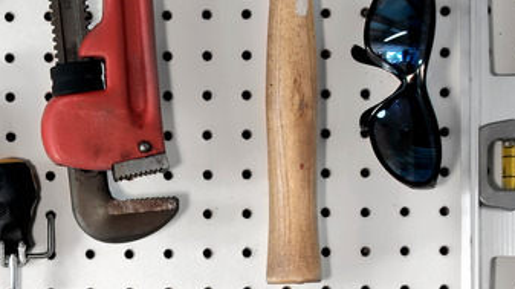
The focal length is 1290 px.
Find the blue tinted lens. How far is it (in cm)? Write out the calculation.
Position in the image: (407, 138)
Opposite edges: (398, 94), (419, 185)
Apparent size = sqrt((419 - 398)^2 + (185 - 94)^2) = 93 px
Physical size: about 5.9 cm
Depth = focal length * physical size / apparent size = 1290 * 5.9 / 93 = 81.8 cm
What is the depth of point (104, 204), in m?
0.821
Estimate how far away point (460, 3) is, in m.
0.844
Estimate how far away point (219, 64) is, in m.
0.846
